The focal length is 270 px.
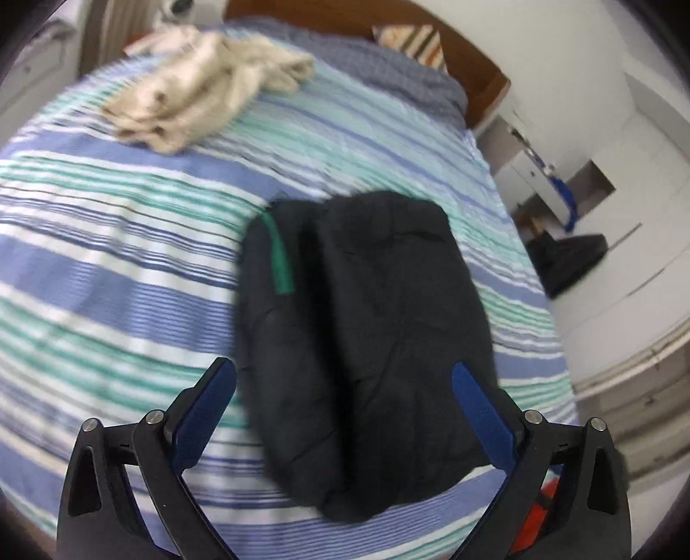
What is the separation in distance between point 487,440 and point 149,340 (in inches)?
10.43

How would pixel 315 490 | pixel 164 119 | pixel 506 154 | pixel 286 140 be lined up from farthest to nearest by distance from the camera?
pixel 506 154 → pixel 286 140 → pixel 164 119 → pixel 315 490

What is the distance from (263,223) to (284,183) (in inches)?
5.57

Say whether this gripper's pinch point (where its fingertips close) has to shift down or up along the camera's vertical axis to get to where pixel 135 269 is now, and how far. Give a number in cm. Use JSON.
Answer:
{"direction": "up", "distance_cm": 5.2}

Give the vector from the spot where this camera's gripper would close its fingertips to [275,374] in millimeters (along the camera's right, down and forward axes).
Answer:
(-52, 34, 66)

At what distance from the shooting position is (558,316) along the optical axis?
183.7 cm

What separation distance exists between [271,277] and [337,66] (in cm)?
121.5

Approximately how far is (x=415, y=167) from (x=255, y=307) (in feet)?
2.092

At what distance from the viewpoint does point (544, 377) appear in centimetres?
51.7

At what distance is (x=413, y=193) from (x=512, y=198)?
1.592m

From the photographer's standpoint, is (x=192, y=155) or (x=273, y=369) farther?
(x=192, y=155)

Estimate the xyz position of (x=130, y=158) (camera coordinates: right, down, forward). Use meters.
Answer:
(-0.303, -0.181, 0.256)

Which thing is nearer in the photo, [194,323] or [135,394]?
[135,394]

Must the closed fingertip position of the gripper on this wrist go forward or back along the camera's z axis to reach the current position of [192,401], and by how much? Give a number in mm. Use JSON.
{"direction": "back", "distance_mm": 59}

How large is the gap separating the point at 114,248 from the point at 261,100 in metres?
0.488

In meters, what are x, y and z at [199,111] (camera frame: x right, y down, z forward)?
(-0.226, -0.274, 0.309)

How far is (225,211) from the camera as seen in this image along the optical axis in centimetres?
30.3

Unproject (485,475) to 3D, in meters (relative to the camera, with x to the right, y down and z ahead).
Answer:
(0.219, 0.290, 0.289)

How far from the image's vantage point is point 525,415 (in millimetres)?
64

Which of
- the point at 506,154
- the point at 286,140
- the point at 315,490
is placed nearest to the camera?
the point at 315,490

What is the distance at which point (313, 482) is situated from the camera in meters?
0.164

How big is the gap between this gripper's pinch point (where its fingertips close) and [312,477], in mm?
119

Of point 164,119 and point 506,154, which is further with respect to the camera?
point 506,154

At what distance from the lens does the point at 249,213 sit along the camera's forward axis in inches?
12.64

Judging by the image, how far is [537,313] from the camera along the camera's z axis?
640 mm

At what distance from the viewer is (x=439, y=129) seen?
1.036 metres

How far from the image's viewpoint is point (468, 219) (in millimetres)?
683
